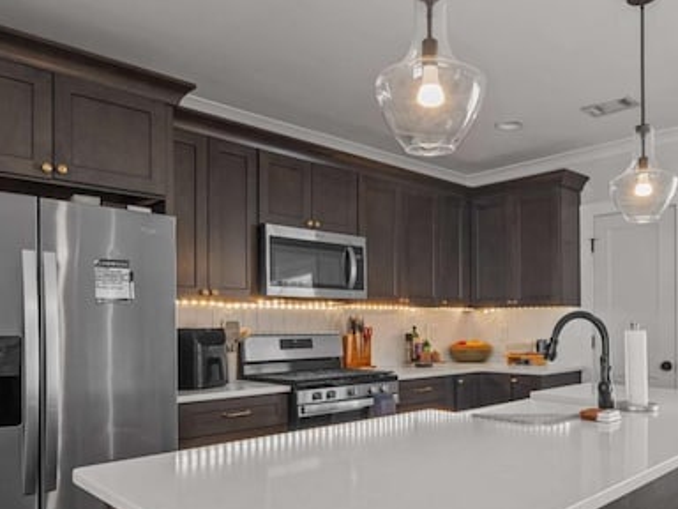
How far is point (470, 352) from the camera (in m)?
5.168
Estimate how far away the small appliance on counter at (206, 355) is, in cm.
326.5
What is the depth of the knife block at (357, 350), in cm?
450.0
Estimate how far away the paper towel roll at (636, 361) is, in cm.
231.5
